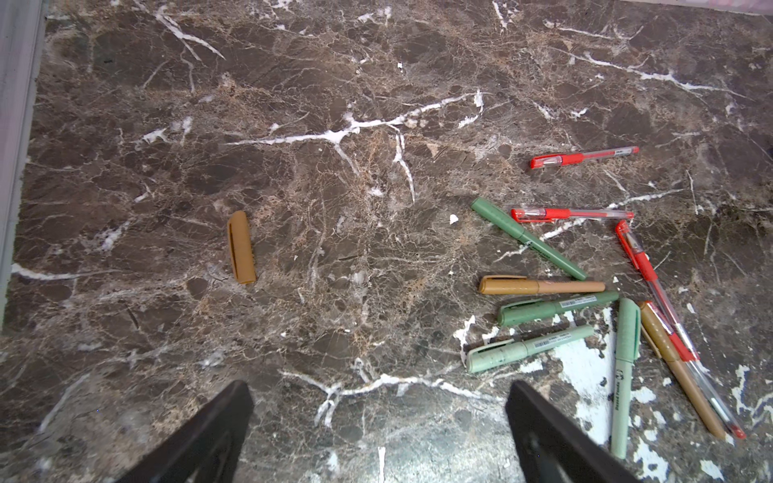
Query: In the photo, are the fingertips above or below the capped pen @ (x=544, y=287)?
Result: Below.
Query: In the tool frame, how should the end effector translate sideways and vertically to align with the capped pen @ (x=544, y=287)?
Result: 16.8cm to the right and 6.9cm down.
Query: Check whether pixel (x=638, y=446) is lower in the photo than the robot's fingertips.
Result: Yes.
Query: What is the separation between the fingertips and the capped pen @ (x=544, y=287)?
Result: 23.8cm.
